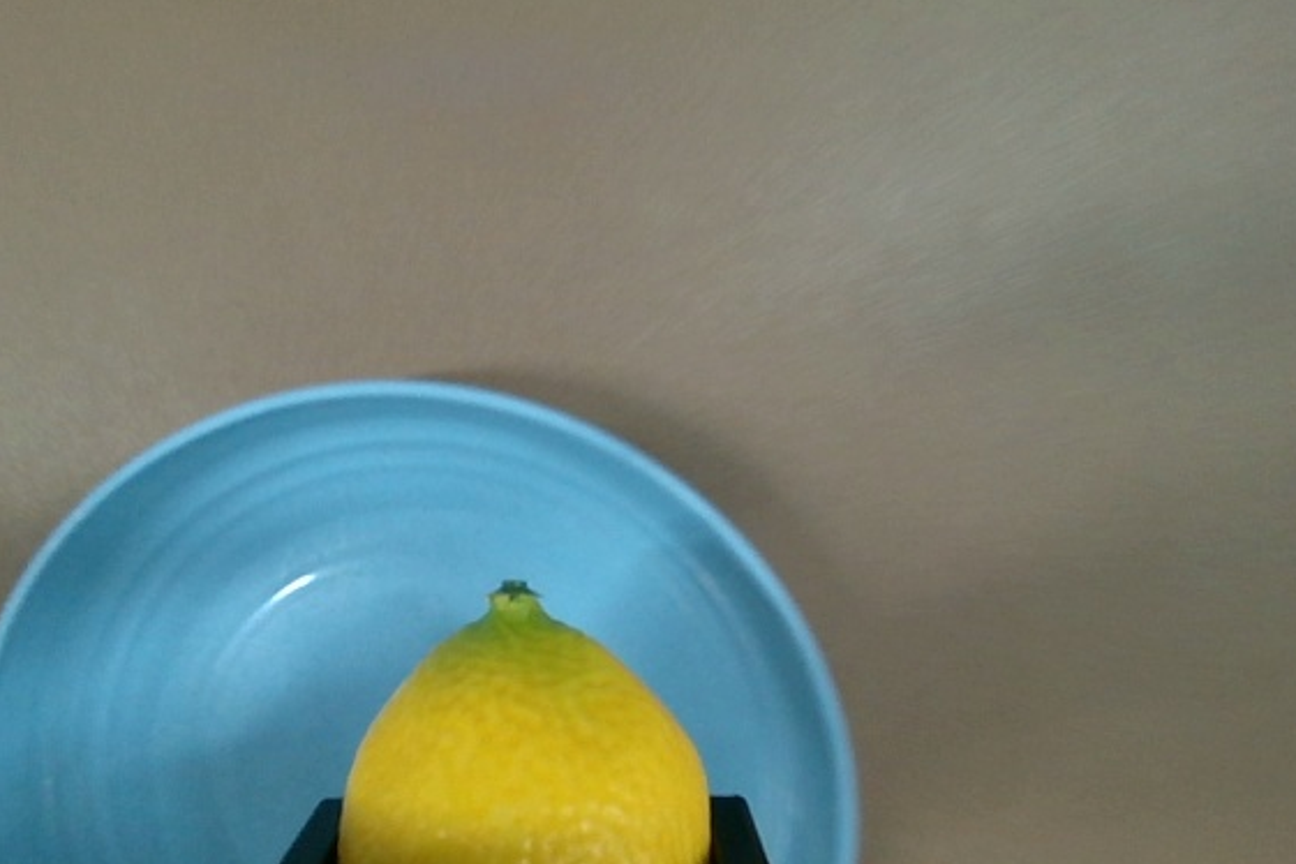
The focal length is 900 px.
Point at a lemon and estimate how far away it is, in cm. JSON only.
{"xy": [527, 814], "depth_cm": 12.1}
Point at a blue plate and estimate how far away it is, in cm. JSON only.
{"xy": [199, 650], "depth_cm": 20.6}
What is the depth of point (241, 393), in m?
0.209
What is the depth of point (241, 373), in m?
0.208
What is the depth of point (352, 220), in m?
0.202
